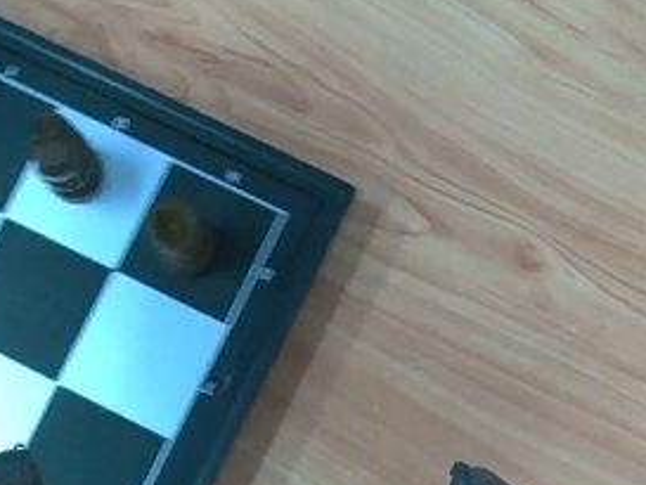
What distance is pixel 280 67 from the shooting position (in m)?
0.318

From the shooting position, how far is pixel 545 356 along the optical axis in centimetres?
30.3

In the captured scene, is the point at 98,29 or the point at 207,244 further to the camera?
the point at 98,29

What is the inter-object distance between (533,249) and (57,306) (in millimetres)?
141

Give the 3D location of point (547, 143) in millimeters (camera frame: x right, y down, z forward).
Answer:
(68, -29, 315)

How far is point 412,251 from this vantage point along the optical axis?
12.13 inches

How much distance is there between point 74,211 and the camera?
288 mm

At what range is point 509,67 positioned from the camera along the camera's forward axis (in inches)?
12.57

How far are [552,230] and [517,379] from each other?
0.152 ft

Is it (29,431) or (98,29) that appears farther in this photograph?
(98,29)

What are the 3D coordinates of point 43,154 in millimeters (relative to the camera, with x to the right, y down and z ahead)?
(-70, -21, 255)

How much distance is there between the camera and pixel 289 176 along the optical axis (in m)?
0.289

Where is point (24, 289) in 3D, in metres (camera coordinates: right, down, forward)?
(-0.084, 0.014, 0.283)

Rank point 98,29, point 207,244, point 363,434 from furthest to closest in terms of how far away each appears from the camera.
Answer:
point 98,29 > point 363,434 > point 207,244

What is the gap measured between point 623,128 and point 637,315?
0.057 metres

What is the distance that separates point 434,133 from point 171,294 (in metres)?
0.095

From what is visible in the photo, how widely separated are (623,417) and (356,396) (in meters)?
0.079

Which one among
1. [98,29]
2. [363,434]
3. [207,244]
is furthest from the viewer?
[98,29]

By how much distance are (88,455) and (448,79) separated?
0.509ft

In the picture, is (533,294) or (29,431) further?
(533,294)

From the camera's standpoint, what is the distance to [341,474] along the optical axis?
295mm

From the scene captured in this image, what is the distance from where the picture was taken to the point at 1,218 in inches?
11.29

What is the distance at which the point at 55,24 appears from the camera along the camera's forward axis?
0.320 meters
